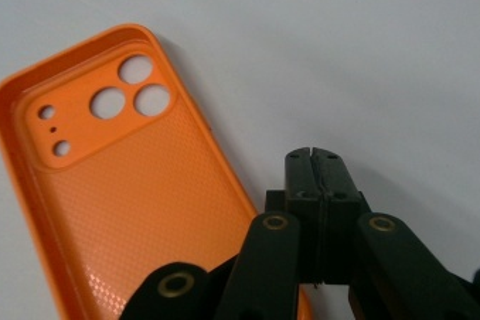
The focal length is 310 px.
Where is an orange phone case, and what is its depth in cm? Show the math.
Position in the image: (135, 203)
Endpoints: (26, 216), (207, 125)
Size in pixels = √((207 − 26)² + (216 − 125)²) = 203 px
True size ≈ 7.9 cm
Distance from the camera = focal length × true size / size in pixels = 310 × 7.9 / 203 = 12.1 cm
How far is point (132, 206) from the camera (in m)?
0.126
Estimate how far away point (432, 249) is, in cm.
11.8
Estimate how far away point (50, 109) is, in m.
0.143
